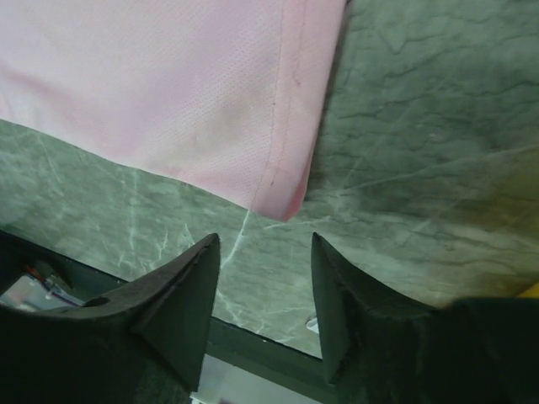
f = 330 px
Q1. Is the gripper currently to the right of the pink cloth at pixel column 199, row 93, so that it must move left?
[A] Yes
[B] No
A1. A

Q2. How far forward until the jaws are level with the pink cloth at pixel column 199, row 93?
[A] 3 centimetres
[B] 5 centimetres
A2. B

